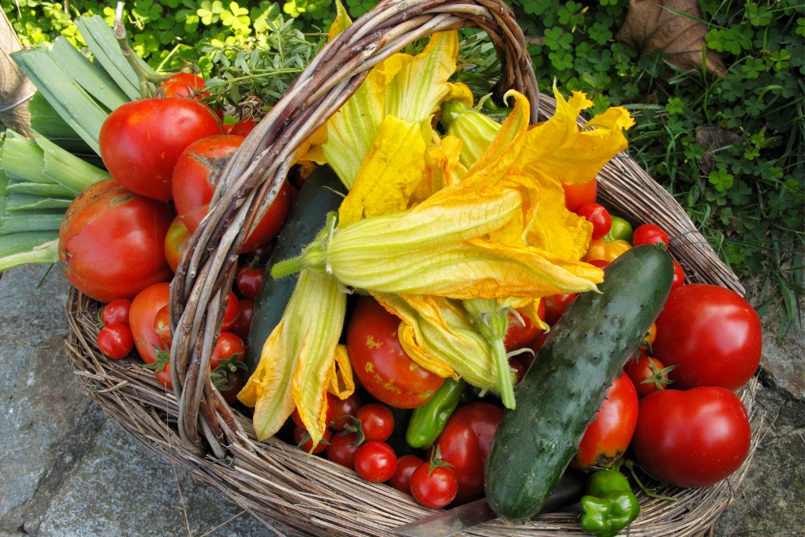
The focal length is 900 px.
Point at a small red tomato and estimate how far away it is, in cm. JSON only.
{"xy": [609, 427], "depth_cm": 57.6}
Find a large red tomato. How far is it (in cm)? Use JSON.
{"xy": [153, 140], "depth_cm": 59.8}
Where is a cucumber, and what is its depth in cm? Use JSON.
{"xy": [572, 380], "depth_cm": 54.2}
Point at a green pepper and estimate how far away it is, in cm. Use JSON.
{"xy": [434, 414], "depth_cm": 58.7}
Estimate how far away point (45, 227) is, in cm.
68.2
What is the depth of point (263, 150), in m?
0.483
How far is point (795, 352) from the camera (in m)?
0.798
